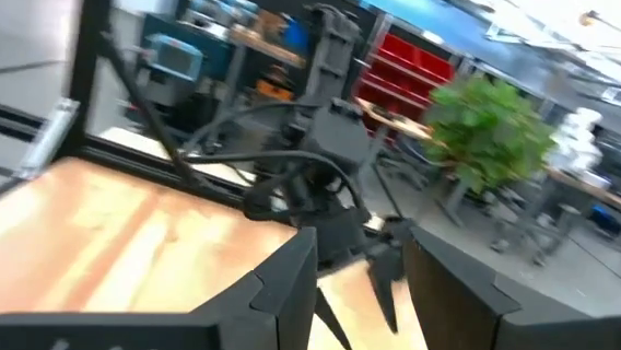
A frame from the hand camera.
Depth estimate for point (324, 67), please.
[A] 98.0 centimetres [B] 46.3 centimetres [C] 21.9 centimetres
[B] 46.3 centimetres
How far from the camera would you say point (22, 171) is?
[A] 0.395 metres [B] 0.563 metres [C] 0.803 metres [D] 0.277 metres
[B] 0.563 metres
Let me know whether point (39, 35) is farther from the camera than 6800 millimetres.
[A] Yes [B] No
[B] No
